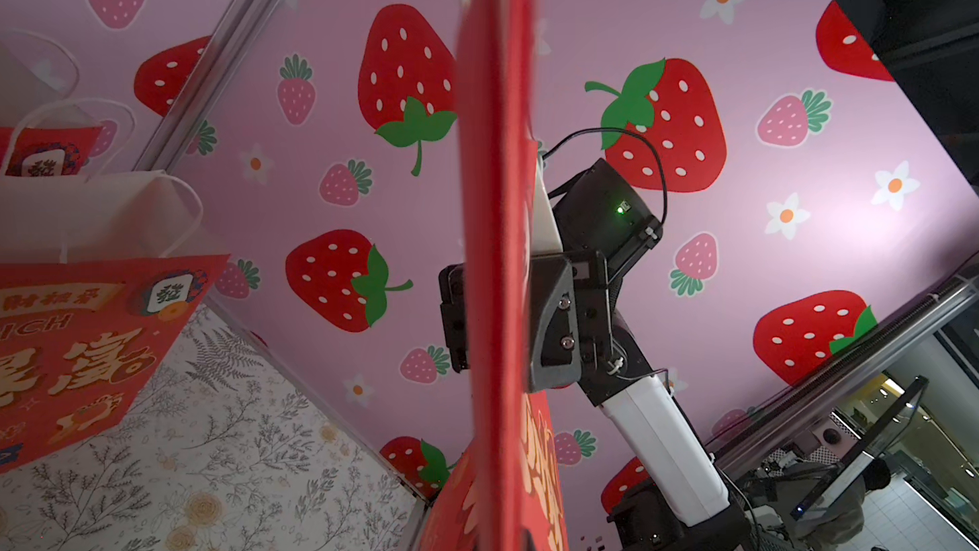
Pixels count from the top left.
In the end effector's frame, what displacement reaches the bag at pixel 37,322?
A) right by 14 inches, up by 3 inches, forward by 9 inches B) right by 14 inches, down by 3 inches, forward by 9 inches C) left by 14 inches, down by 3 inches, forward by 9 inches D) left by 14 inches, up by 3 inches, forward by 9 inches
C)
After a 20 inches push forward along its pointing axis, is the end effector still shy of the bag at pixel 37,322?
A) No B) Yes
A)
